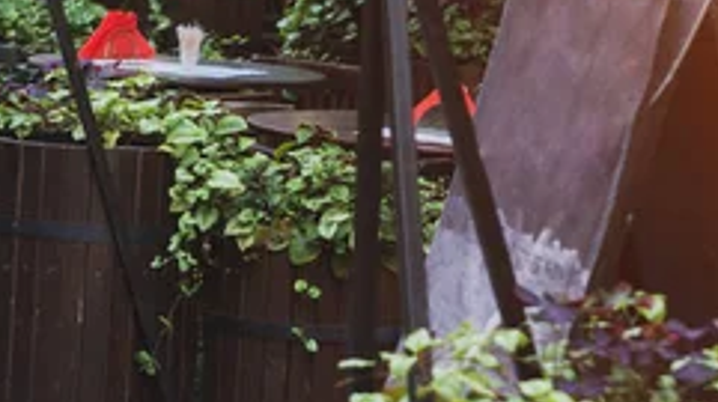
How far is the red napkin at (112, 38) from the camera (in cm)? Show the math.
Edge pixels: (78, 51), (155, 51)
Real size ≈ 19.6 cm
Size in pixels = 155 - 78 = 77 px
Focal length ≈ 3190 px
Distance = focal length * real size / size in pixels = 3190 * 19.6 / 77 = 812.0 cm
